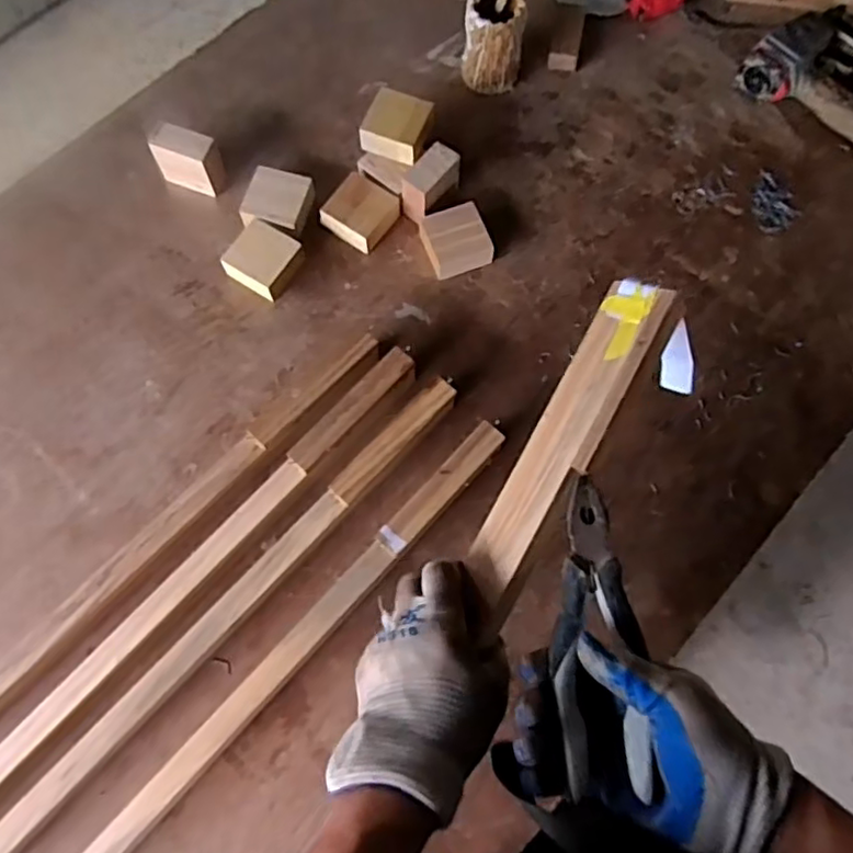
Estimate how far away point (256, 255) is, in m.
0.699
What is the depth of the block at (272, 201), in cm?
72.7
